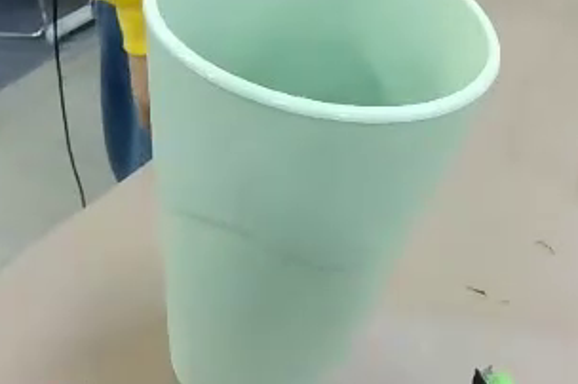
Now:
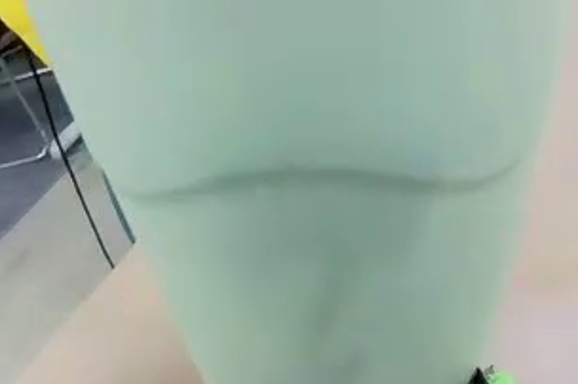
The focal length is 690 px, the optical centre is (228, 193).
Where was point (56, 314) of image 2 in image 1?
[9, 188]
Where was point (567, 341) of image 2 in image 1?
[396, 341]
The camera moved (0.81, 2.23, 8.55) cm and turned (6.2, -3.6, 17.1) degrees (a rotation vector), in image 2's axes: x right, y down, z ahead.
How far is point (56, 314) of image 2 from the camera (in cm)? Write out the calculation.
Match in image 1: (9, 188)
Lens distortion: too large to triangulate
Depth by eye ≈ 138.2 cm
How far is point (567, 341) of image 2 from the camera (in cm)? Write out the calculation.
Match in image 1: (396, 341)
Lens distortion: too large to triangulate
Depth by eye ≈ 18.2 cm
